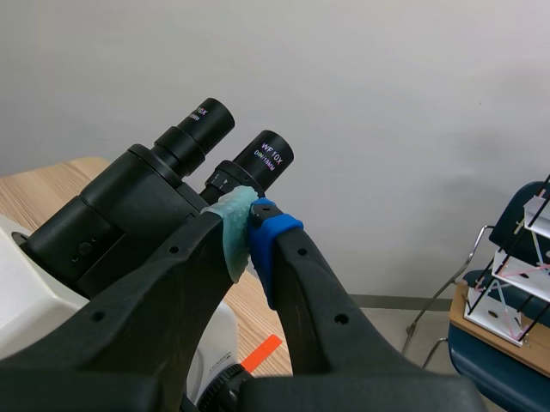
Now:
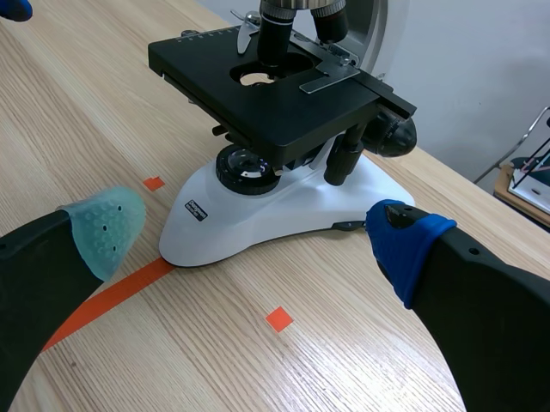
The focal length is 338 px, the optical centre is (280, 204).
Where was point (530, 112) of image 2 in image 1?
[473, 224]
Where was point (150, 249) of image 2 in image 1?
out of view
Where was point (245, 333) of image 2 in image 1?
out of view
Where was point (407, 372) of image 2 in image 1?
out of view
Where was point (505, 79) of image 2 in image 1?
[442, 197]
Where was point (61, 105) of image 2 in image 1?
out of view
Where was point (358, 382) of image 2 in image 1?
out of view
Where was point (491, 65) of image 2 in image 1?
[426, 186]
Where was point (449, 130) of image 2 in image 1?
[401, 244]
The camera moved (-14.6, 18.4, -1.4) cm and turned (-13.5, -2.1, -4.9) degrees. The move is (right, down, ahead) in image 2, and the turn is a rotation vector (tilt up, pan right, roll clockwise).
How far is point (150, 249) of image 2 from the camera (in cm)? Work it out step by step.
In image 1: out of view, so can't triangulate
Depth ≈ 33.5 cm
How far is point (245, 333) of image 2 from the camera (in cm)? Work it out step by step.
In image 1: out of view, so can't triangulate
Depth ≈ 29.9 cm
